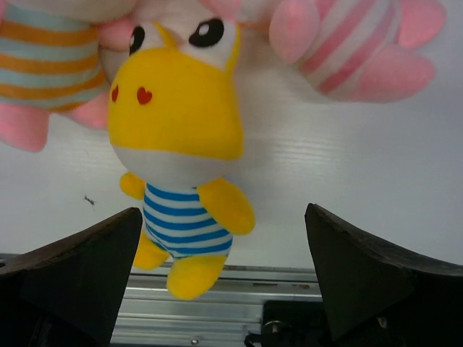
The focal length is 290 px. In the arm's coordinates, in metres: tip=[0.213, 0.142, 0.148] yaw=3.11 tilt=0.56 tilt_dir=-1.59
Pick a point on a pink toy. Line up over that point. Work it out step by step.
Pink toy: pixel (351, 47)
Spot straight below the gripper: (228, 153)
Offset right in the picture ≈ 0.077 m
Offset up in the picture ≈ 0.084 m
Picture right, in the arm's axes = (cos(yaw), sin(yaw)) = (cos(3.11), sin(3.11)) = (-1.000, 0.032)
Picture up, in the arm's axes = (-sin(yaw), cos(yaw)) = (-0.032, -1.000)
Move = offset right × picture right + offset up × picture up = 0.077 × (-1.000, 0.032) + 0.084 × (-0.032, -1.000) = (-0.080, -0.082) m
New position = tip + move = (0.213, 0.142) + (-0.080, -0.082) = (0.133, 0.060) m
Length of the move = √((-0.080)² + (-0.082)²) = 0.115 m
Lined up before the move (within 0.02 m)? 0.115 ≥ 0.02, so no
